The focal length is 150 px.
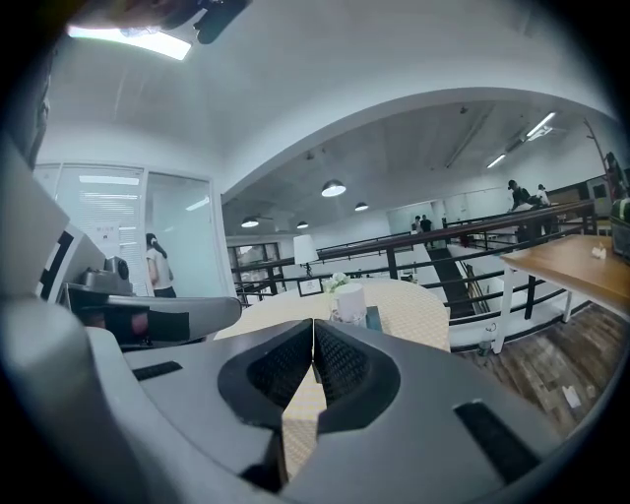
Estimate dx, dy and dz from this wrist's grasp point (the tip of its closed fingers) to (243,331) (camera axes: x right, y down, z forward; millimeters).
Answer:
(-300, 297, 448)

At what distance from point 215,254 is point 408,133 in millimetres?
4453

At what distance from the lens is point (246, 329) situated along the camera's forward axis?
1.875 feet

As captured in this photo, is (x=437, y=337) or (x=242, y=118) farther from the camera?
(x=242, y=118)

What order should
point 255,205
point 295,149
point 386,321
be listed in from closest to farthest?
1. point 386,321
2. point 295,149
3. point 255,205

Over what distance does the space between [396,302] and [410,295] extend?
3.46 inches

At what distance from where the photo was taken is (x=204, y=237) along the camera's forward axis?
5.893 feet

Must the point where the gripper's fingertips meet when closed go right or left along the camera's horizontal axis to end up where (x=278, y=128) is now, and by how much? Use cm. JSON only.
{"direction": "left", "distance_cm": 43.4}

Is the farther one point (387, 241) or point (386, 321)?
point (387, 241)

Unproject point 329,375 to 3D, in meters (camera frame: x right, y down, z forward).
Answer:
(0.010, 0.087, 0.085)

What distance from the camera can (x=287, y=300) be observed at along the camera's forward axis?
0.87m

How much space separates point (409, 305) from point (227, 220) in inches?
200.88

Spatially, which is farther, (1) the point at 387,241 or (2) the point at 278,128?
(2) the point at 278,128

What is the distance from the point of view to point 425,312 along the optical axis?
419 mm

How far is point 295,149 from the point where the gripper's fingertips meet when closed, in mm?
1755

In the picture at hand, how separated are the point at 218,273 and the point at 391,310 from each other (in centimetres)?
218.0

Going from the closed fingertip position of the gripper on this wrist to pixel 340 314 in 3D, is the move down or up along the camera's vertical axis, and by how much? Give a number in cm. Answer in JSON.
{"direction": "down", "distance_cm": 13.0}

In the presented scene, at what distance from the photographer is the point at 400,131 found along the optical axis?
247.3cm

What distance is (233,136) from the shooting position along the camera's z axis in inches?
75.65

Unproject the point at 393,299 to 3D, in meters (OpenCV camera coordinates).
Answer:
(0.340, 0.220, 0.589)

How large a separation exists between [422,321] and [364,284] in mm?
501

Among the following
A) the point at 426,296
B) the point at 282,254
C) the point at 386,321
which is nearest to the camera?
the point at 386,321

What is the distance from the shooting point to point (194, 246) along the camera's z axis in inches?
65.82

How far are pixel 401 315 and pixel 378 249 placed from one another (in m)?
0.74

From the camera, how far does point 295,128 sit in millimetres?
1325

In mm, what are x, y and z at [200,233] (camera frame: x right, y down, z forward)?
(-1590, -217, 1756)

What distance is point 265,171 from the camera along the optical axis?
1735 mm
